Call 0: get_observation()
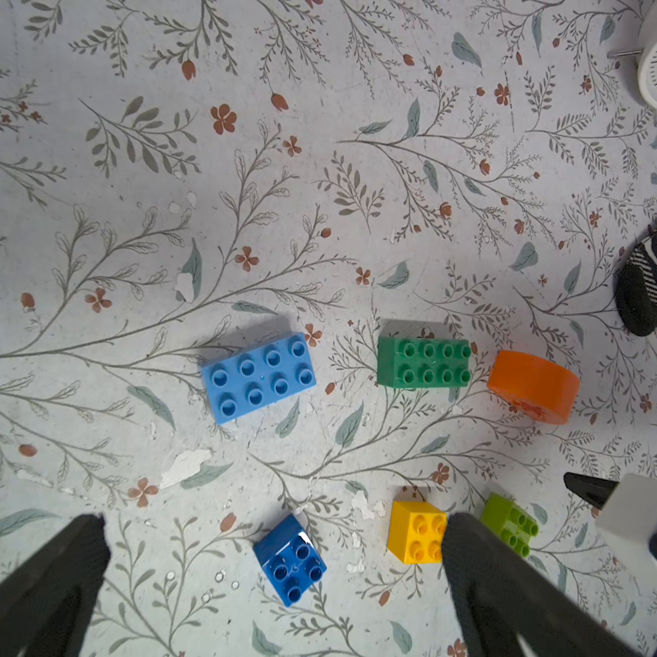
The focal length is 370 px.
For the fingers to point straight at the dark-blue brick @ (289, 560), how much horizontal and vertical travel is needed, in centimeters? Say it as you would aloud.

right by zero centimetres and down by thirteen centimetres

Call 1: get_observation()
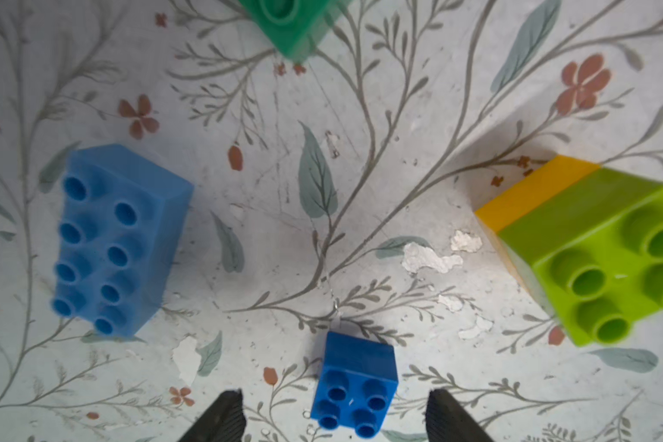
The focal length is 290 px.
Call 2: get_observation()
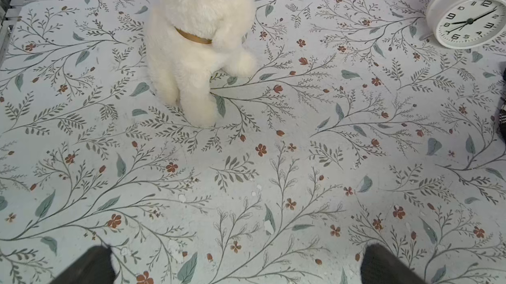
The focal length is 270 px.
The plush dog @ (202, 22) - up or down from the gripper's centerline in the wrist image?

up

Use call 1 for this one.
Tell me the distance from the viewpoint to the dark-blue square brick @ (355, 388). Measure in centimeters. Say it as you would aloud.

twelve centimetres

